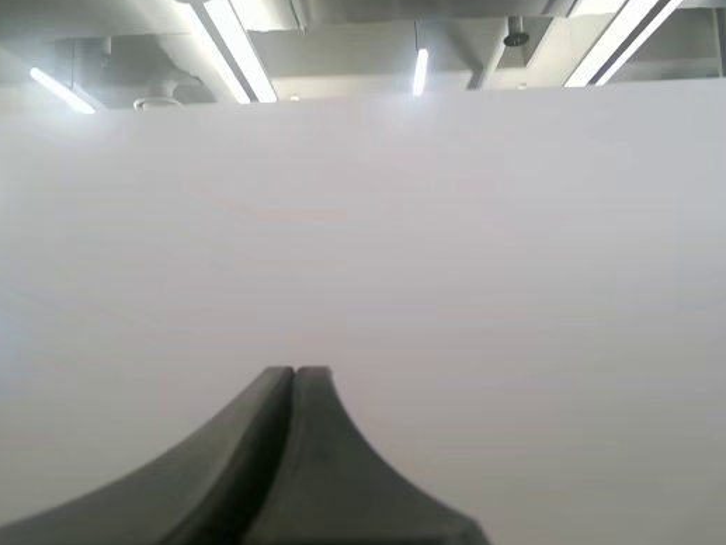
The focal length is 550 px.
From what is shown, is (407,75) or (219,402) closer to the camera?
(219,402)

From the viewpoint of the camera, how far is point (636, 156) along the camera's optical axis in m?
0.619

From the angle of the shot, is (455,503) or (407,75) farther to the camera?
(407,75)

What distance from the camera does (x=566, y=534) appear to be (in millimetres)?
589

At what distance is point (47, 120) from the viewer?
0.676 meters

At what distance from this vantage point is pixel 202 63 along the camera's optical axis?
126.70 inches

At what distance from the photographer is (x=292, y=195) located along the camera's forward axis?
643mm

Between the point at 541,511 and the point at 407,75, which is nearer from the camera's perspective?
the point at 541,511

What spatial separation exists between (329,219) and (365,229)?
4.4 cm

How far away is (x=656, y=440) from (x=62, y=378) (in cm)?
67.7

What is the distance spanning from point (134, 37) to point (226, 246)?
10.032 ft

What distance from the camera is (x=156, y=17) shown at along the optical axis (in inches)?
103.19

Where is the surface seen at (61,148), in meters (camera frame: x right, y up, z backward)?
(-0.379, 0.156, -0.672)

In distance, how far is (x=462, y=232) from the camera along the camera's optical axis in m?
0.623

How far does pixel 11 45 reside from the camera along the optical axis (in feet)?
10.348

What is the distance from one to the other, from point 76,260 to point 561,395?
1.925ft

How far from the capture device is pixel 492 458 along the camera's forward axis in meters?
0.600

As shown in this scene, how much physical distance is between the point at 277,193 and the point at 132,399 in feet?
0.966

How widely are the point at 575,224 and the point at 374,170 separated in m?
0.236

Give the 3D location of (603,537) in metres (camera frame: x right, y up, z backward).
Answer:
(0.255, -0.282, -0.586)

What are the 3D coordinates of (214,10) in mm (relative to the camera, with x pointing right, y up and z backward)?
(-631, 1110, -2264)
